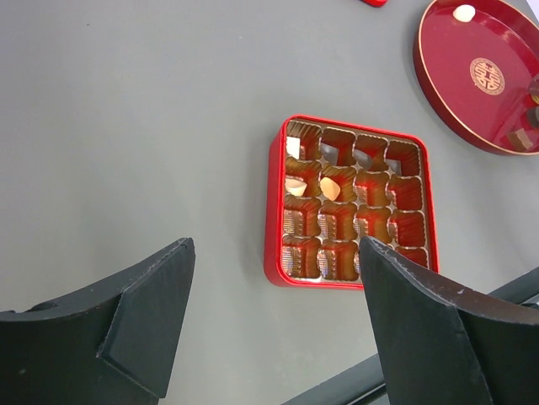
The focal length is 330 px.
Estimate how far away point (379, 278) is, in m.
0.118
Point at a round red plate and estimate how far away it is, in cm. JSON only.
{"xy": [477, 65], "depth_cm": 54.4}
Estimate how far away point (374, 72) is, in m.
0.484
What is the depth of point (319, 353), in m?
0.359
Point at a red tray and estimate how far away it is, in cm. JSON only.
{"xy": [382, 202], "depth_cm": 39.3}
